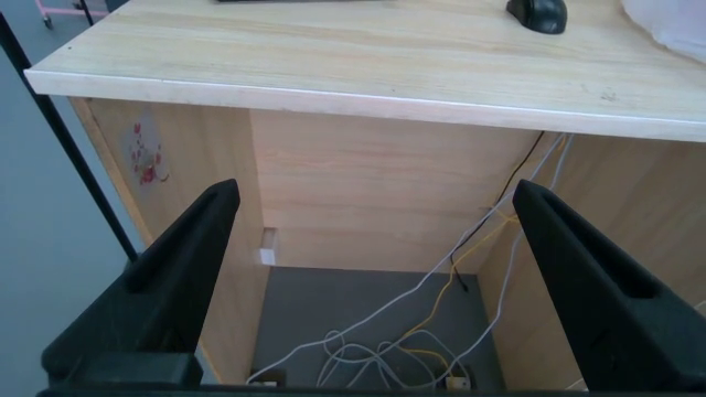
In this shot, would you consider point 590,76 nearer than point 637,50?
Yes

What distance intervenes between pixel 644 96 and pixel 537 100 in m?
0.116

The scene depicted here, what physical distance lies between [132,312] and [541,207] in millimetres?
117

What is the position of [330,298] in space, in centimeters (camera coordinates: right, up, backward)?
(-6.6, -30.0, -118.6)

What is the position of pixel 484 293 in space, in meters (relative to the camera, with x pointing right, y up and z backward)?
(0.456, -0.295, -1.224)

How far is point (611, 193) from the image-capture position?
0.715m

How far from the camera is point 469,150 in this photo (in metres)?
0.914

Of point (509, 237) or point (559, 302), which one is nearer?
point (559, 302)

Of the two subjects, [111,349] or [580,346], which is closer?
[111,349]

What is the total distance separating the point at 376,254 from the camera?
4.005 ft

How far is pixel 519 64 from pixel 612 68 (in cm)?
10.2

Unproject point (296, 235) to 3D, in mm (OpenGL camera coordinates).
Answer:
(-173, -91, -1153)

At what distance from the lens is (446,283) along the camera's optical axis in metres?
1.255

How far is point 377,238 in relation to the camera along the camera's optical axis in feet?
3.816

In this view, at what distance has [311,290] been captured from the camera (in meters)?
1.195

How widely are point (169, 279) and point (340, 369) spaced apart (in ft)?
3.553

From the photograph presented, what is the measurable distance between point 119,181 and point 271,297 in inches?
34.19

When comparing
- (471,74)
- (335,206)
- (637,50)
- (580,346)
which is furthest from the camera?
(335,206)

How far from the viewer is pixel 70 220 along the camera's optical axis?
1.302m

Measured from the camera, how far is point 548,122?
288 millimetres

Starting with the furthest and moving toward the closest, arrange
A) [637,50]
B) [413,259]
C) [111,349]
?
[413,259]
[637,50]
[111,349]

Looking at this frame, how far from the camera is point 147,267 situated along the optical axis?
8.8 cm

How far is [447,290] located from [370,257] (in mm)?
290
